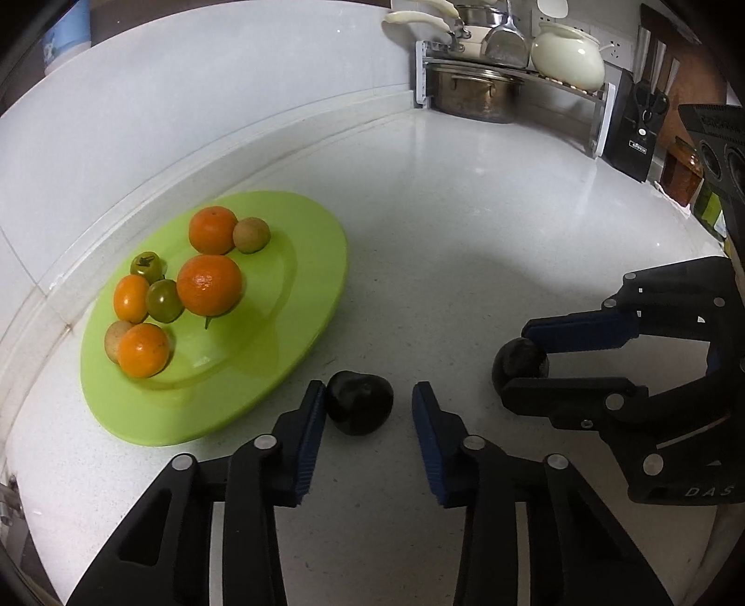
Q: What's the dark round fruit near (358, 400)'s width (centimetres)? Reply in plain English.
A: That'd be about 2.6 centimeters.
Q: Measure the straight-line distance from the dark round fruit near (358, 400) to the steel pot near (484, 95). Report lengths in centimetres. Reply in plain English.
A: My estimate is 58.3 centimeters.
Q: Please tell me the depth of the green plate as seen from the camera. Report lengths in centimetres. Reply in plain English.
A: Estimated at 13.0 centimeters.
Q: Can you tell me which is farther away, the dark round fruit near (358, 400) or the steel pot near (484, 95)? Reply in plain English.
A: Farther: the steel pot
